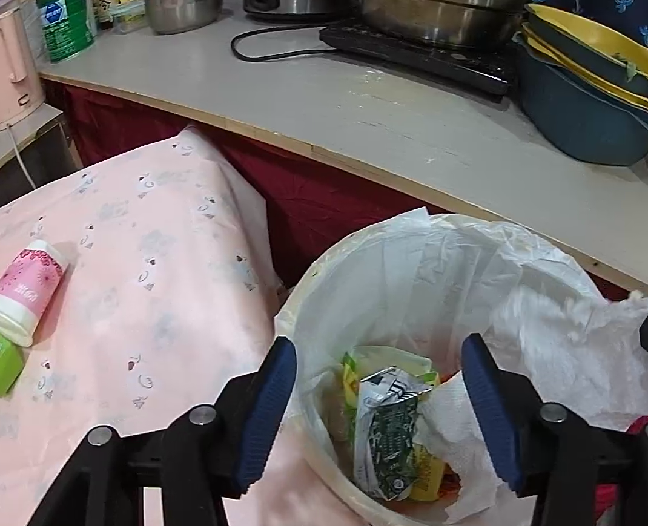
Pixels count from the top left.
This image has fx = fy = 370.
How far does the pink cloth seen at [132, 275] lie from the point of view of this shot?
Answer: 282 millimeters.
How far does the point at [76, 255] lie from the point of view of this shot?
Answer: 297 millimeters.
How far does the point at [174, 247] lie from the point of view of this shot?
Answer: 298 millimeters.
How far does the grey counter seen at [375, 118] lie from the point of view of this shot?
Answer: 376 millimeters.
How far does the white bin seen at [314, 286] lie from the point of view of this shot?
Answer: 260 millimeters.
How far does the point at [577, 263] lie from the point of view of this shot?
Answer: 265 millimeters.
